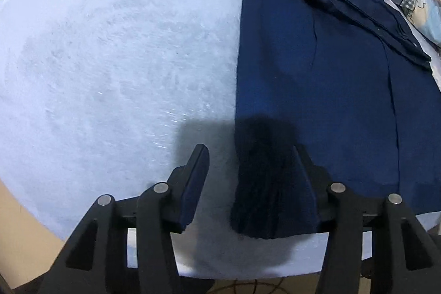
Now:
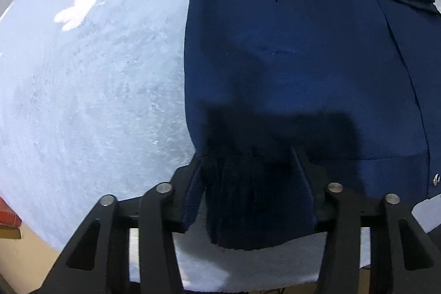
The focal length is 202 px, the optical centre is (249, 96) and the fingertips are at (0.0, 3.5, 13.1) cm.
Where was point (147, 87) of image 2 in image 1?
[199, 85]
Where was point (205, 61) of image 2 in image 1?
[256, 77]
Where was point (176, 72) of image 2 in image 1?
[228, 78]
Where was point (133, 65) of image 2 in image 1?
[183, 59]
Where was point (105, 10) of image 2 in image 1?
out of view
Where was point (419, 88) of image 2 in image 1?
[401, 132]
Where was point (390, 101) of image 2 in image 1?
[380, 138]
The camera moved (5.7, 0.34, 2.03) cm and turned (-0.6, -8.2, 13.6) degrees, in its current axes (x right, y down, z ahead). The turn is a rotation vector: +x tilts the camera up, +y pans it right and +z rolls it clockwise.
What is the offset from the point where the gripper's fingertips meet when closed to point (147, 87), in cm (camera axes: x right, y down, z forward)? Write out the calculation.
Match in image 1: (199, 85)
Lens distortion: too large to triangulate
Depth by eye: about 13.9 cm
Right of the camera: about -7.7 cm
Down from the camera: about -0.7 cm
Offset = (right, down, depth) - fingertips = (-7.7, -0.7, 13.9) - (0.0, 3.5, 13.1) = (-7.7, -4.2, 0.8) cm
Between the fingers? no
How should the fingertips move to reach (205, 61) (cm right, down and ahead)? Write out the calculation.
Match in image 1: (256, 77)
Lens distortion: small
Without the rotation = (256, 77) rotated by (0.6, 8.2, -13.6) degrees = (280, 70)
Disparity in x = 280 - 205 = 75 px
Pixels from centre = 280 - 249 = 31 px
Depth = (focal length * move right - pixels from centre * move ahead) / disparity = (202 * 5.7 - 31 * 2.03) / 75 = (1151.4 - 62.93) / 75 = 1088.47 / 75 = 14.5 cm
Right of the camera = (x - centre x) * depth / focal length = (205 - 249) * 14.5 / 202 = -3.2 cm
Down from the camera = (y - centre y) * depth / focal length = (61 - 96) * 14.5 / 202 = -2.5 cm
Offset = (right, down, depth) - fingertips = (-3.2, -2.5, 14.5) - (0.0, 3.5, 13.1) = (-3.2, -6.0, 1.4) cm
Between the fingers? no
